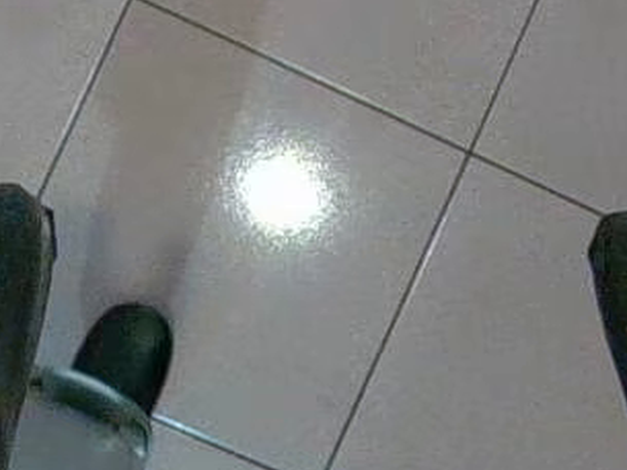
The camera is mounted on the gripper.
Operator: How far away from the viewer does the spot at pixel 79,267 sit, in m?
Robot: Maybe 0.62 metres.
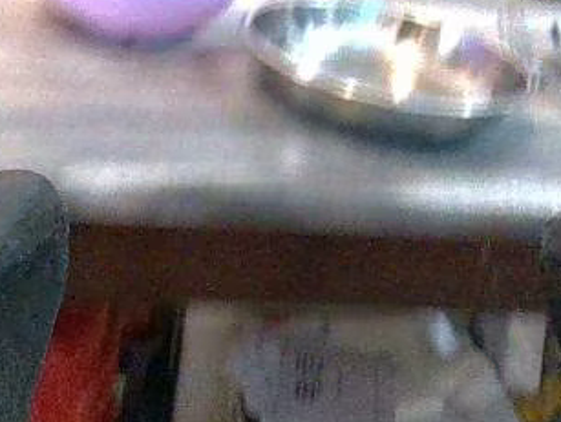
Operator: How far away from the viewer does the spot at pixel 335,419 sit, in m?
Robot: Maybe 0.84 metres.
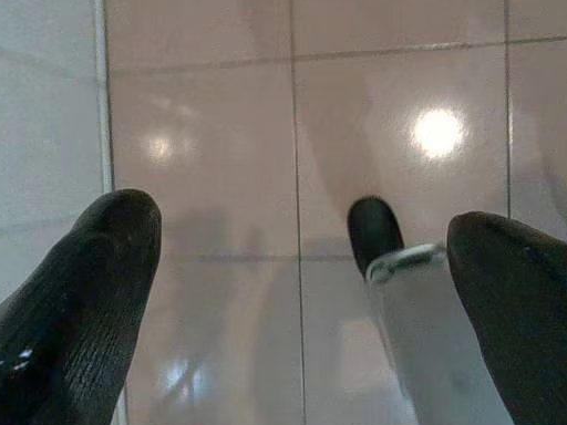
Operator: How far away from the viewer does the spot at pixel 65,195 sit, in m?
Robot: Maybe 0.56 metres.
